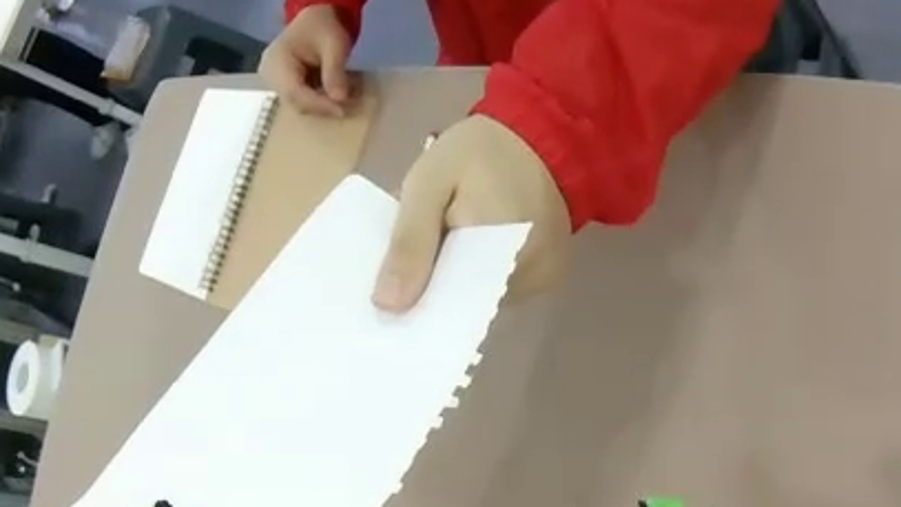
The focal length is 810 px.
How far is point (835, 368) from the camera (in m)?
0.380
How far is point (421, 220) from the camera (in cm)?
33.9
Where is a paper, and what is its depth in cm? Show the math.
Pixel: (191, 215)
Edge pixels: (171, 283), (238, 91)
Apparent span = √((238 − 171)² + (283 − 91)²) = 203 px
Actual span ≈ 20.7 cm
Depth = focal length × actual span ÷ apparent span = 810 × 20.7 ÷ 203 = 82.6 cm
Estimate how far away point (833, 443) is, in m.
0.371
